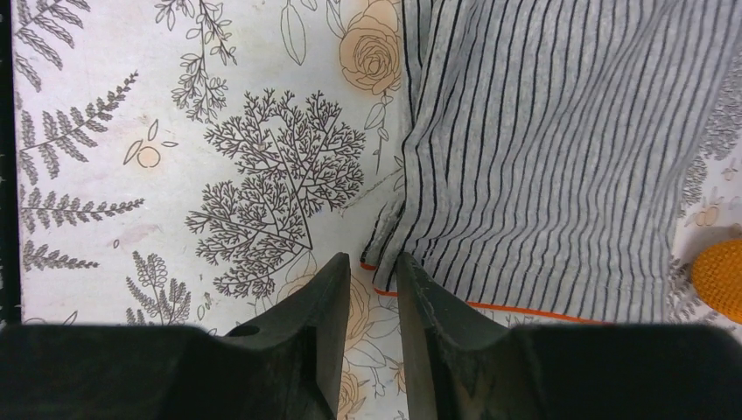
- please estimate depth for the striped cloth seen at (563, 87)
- 6.4 inches
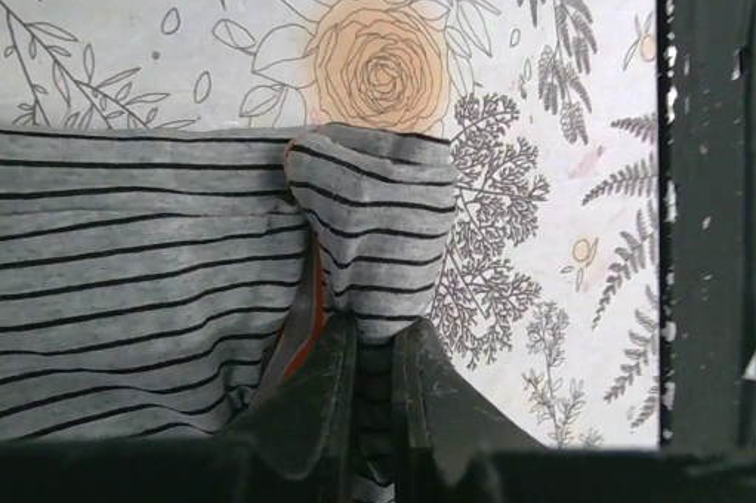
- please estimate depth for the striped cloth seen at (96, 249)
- 5.1 inches
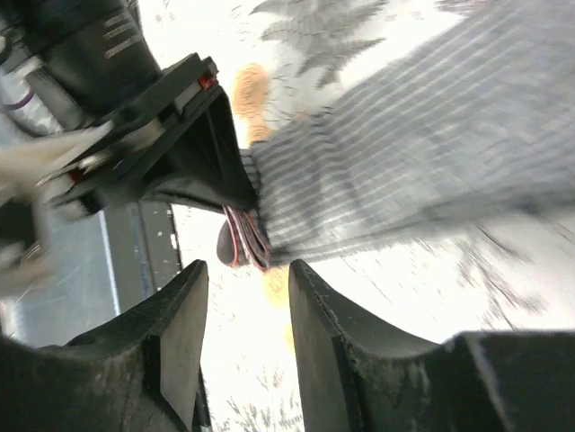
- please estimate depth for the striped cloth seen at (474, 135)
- 7.8 inches
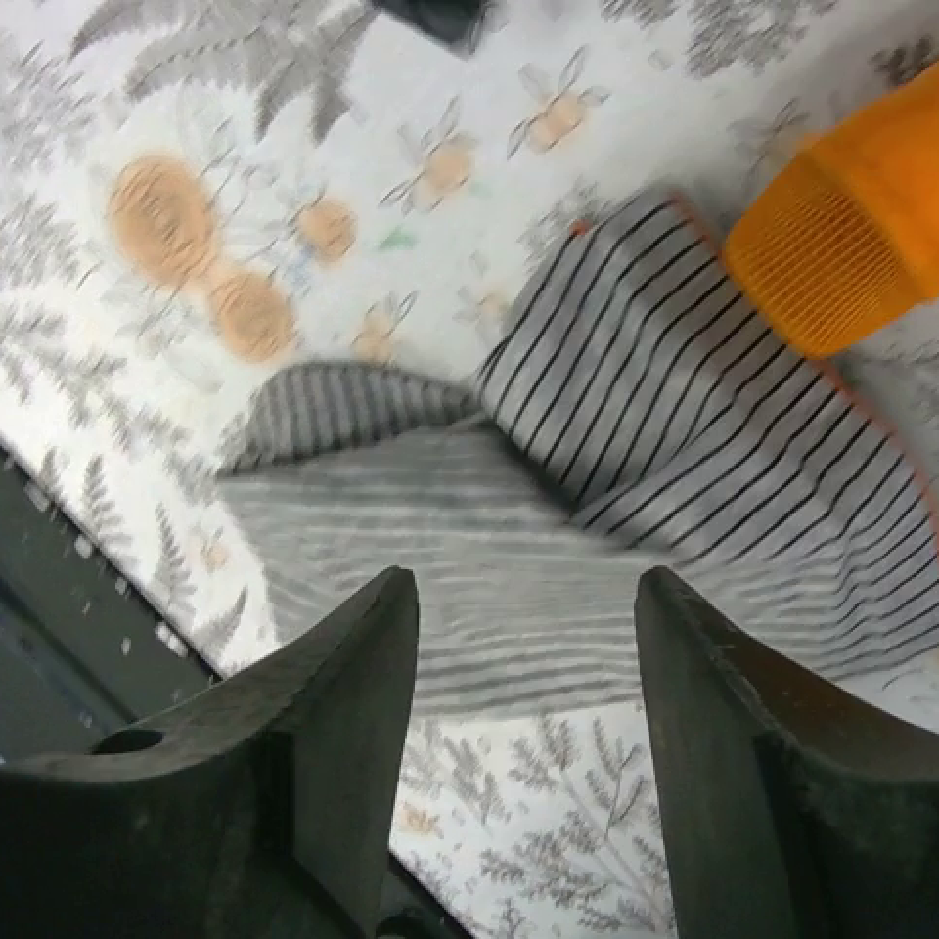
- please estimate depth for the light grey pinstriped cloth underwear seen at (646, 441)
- 8.5 inches
